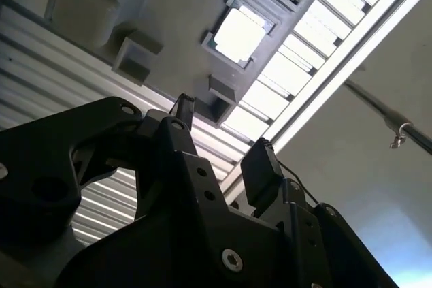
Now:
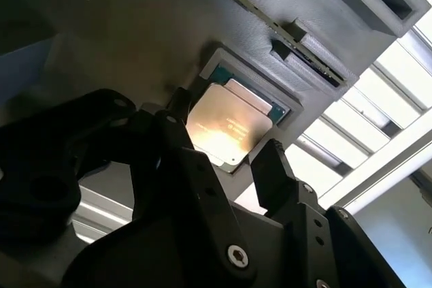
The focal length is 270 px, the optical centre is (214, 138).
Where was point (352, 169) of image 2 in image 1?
[316, 70]
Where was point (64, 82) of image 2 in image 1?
[151, 14]
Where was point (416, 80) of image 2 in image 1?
[346, 7]
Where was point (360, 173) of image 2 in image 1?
[322, 72]
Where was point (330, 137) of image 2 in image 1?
[301, 47]
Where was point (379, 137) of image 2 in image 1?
[330, 46]
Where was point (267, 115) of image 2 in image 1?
[262, 27]
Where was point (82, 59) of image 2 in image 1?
[162, 0]
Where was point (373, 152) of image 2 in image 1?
[327, 57]
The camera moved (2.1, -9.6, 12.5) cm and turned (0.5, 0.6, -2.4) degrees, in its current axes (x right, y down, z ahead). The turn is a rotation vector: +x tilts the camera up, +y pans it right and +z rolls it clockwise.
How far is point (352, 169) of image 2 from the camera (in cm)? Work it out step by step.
Same point in image 1: (316, 70)
Lens distortion: small
Corrected for the turn = (316, 70) rotated by (-0.5, -0.6, 2.4) degrees = (315, 77)
Disparity in y = 77 - 169 = -92 px
Pixels from centre = 77 - 138 = -61 px
Depth = (focal length * move down - pixels from centre * move ahead) / disparity = (270 * (-9.6) - (-61) * 12.5) / (-92) = (-2592 - (-762.5)) / (-92) = -1829.5 / (-92) = 19.9 cm
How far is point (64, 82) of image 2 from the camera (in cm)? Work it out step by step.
Same point in image 1: (151, 14)
Lens distortion: small
Corrected for the turn = (151, 14) rotated by (-0.5, -0.6, 2.4) degrees = (153, 14)
Disparity in x = 153 - 64 = 89 px
Pixels from centre = 153 - 214 = -61 px
Depth = (focal length * move right - pixels from centre * move ahead) / disparity = (270 * 2.1 - (-61) * 12.5) / 89 = (567 - (-762.5)) / 89 = 1329.5 / 89 = 14.9 cm
